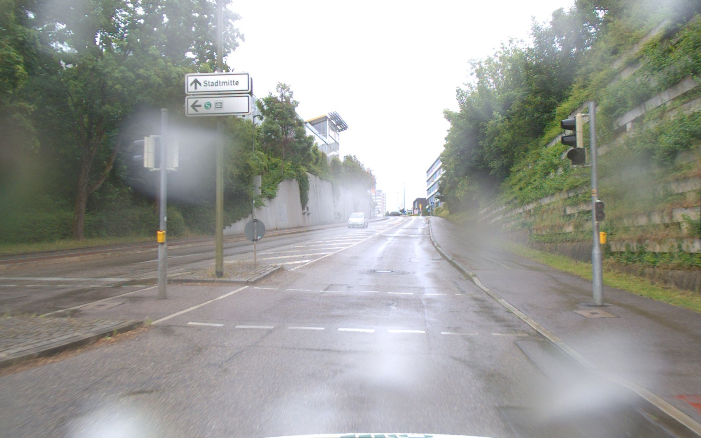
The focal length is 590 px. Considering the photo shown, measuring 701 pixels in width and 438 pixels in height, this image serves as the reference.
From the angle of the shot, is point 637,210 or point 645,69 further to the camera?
point 645,69

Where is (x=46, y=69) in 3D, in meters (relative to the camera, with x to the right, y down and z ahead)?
(-11.62, -5.23, 22.09)

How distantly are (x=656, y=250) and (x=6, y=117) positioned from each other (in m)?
19.2

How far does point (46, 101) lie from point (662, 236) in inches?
967

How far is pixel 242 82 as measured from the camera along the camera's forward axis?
13.4m

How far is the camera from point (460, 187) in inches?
2279

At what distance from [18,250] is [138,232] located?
10.9 metres

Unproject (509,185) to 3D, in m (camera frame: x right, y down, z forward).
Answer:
(9.17, -1.72, 35.36)

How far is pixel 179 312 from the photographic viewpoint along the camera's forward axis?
9.07 meters

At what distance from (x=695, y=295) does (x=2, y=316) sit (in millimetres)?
11389

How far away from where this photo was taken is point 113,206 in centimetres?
3048

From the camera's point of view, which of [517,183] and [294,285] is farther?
[517,183]

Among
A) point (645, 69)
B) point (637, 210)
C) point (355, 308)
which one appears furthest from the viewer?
point (645, 69)

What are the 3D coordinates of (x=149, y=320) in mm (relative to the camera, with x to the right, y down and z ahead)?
(-2869, 1387, 8198)

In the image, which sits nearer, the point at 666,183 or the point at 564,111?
the point at 666,183

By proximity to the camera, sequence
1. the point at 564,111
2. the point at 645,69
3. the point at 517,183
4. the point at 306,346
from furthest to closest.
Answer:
the point at 517,183
the point at 564,111
the point at 645,69
the point at 306,346

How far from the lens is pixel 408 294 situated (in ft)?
38.5

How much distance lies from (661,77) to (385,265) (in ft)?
28.8

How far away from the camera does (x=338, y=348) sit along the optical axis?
6.87 m

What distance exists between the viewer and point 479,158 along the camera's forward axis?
40581 millimetres

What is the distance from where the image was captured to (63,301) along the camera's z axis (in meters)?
10.3

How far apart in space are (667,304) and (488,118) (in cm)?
3256

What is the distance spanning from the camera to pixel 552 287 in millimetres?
12208
